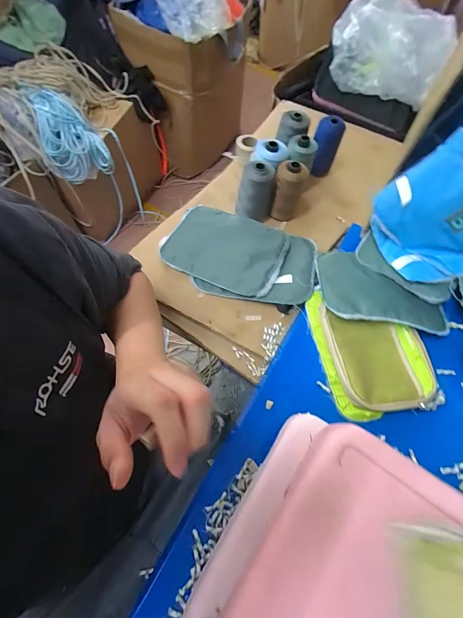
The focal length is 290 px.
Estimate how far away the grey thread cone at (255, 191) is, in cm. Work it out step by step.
Opposite edges: (263, 162), (250, 218)
Actual size ~ 12.1 cm
Size in the image = sqrt((263 - 250)**2 + (218 - 162)**2) = 57 px
Distance from the camera = focal length * actual size / size in the image = 290 * 12.1 / 57 = 61.6 cm
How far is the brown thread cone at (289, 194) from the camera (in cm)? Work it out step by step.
Opposite edges: (297, 162), (275, 220)
Actual size ~ 12.9 cm
Size in the image = sqrt((297 - 275)**2 + (220 - 162)**2) = 62 px
Distance from the camera = focal length * actual size / size in the image = 290 * 12.9 / 62 = 60.3 cm
